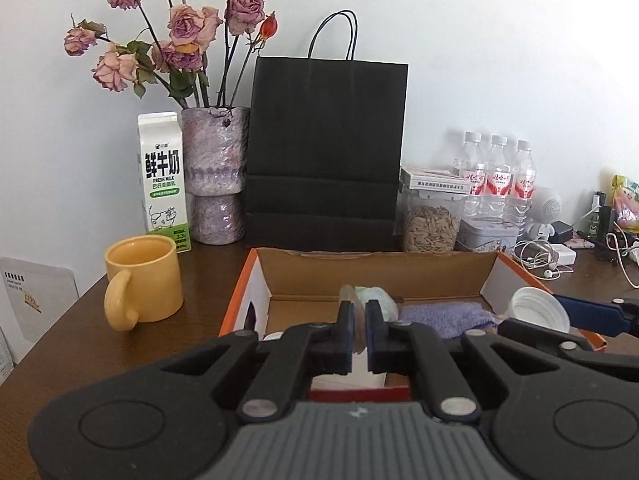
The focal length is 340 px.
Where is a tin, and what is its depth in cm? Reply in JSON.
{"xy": [489, 233], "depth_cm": 57.4}
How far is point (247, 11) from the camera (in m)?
0.380
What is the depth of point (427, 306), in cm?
39.2
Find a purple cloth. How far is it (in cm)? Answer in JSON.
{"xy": [446, 317], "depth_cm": 31.7}
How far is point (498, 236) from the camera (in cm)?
57.9
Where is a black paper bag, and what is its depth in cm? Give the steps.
Pixel: (326, 148)
Opposite edges: (250, 124), (401, 136)
Size in the image = sqrt((401 - 250)**2 + (136 - 124)**2) = 151 px
Real size ~ 24.4 cm
Distance from the camera = focal length * real size / size in the image = 340 * 24.4 / 151 = 54.9 cm
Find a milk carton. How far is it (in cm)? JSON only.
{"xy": [163, 180], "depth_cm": 46.3}
